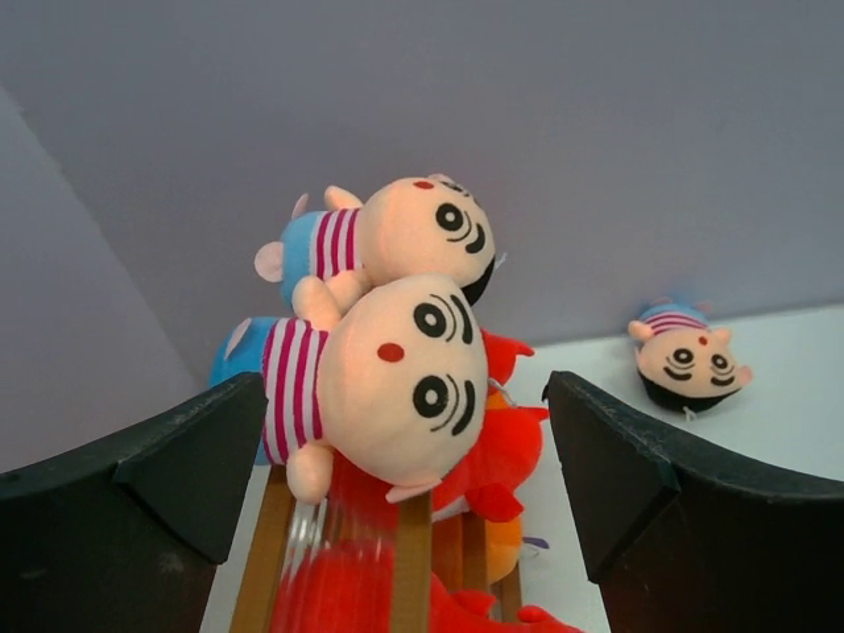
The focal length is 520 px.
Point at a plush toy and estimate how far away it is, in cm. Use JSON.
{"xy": [690, 369], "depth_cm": 62.0}
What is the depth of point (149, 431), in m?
0.098
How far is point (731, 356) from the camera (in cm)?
63.3
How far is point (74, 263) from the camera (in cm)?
47.5
